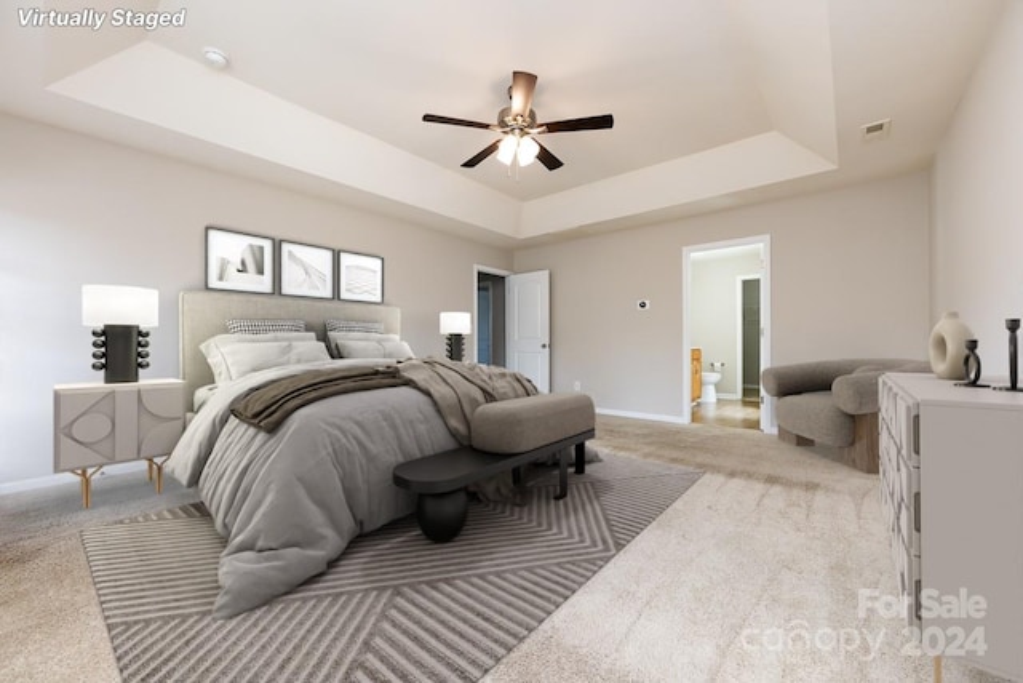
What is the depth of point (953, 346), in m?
1.526
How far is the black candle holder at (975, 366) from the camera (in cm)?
140.0
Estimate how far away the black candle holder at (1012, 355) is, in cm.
125.7
